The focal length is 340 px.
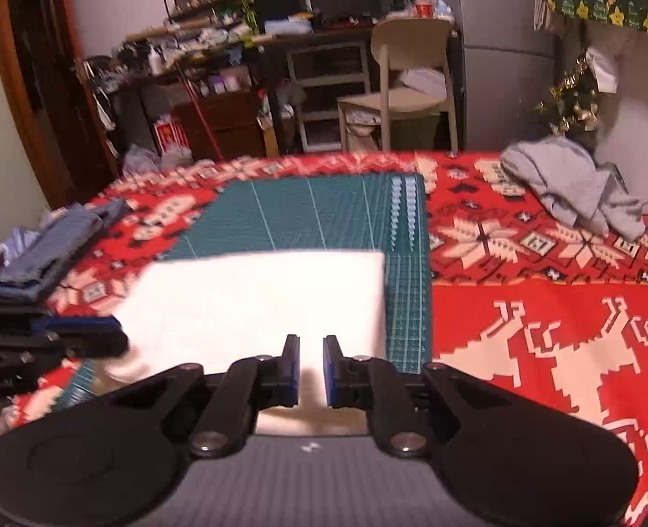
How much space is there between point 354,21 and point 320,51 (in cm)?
29.9

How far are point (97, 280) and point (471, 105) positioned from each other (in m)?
1.695

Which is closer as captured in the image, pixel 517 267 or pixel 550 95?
pixel 517 267

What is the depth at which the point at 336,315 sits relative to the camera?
0.703 feet

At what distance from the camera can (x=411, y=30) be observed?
887mm

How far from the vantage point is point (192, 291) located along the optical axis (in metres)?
0.252

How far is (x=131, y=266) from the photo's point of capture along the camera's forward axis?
379 millimetres

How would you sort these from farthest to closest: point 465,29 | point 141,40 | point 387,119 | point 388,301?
point 141,40 → point 465,29 → point 387,119 → point 388,301

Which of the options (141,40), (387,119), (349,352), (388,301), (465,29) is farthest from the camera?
(141,40)

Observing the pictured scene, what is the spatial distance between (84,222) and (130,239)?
0.348 feet

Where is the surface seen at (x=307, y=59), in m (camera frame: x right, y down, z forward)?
(-0.085, -1.213, 1.751)

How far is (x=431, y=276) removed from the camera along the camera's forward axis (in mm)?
296

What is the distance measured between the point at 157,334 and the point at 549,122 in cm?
173.3

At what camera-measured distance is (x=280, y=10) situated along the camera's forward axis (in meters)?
1.410

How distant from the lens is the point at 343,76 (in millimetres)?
1782

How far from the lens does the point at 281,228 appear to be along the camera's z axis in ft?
1.300

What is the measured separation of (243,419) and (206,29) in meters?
2.230

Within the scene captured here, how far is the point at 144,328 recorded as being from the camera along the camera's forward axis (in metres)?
0.225

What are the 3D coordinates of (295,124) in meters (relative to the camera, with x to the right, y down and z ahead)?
(-0.167, -0.828, 1.884)

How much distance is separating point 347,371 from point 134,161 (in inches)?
95.30

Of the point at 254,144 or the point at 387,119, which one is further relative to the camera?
the point at 254,144

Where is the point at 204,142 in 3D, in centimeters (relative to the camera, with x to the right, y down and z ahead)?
(-72.9, -75.0, 189.5)

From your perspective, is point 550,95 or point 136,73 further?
point 136,73
